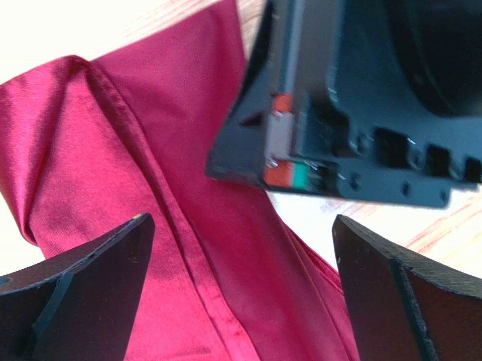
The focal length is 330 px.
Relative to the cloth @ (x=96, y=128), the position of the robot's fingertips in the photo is lower.
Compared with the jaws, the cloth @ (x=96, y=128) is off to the left.
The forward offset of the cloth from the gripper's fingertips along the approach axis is 6.6 cm.
